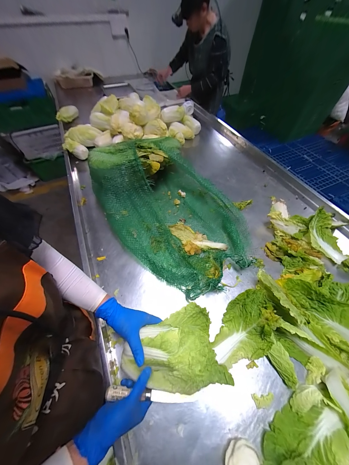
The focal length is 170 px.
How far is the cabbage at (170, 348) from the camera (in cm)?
40.8
